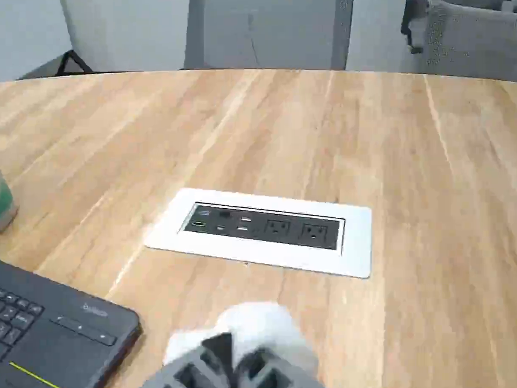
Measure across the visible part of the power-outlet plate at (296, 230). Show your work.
Physical size ≈ 17.8 cm
Edges: (190, 216), (338, 234)
Size in pixels = √((338 − 190)² + (234 − 216)²) = 149 px
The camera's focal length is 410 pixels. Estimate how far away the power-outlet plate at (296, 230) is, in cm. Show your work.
Depth = focal length × physical size ÷ size in pixels = 410 × 17.8 ÷ 149 = 49.0 cm
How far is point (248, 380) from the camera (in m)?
0.095
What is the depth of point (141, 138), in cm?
68.6
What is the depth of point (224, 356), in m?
0.105
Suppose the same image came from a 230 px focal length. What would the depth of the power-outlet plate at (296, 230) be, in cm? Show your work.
Depth = focal length × physical size ÷ size in pixels = 230 × 17.8 ÷ 149 = 27.5 cm
